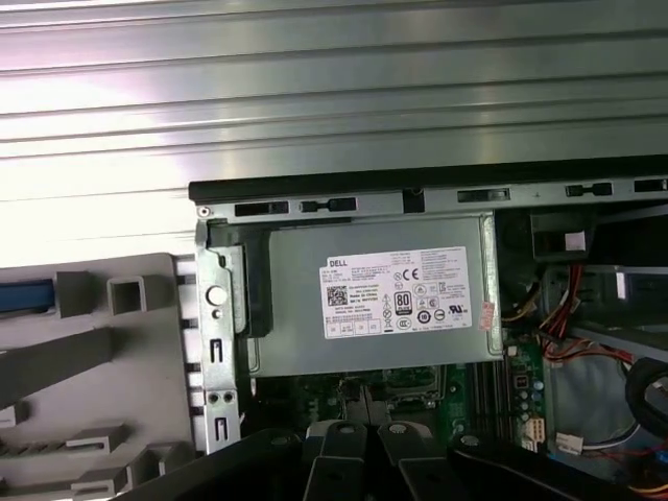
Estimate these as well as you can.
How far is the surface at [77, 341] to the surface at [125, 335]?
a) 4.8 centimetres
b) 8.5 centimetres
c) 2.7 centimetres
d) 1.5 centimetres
a
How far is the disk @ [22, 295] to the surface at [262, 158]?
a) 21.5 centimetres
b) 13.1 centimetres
a
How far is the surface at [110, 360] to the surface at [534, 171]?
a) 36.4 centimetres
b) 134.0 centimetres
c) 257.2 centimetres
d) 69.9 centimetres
a
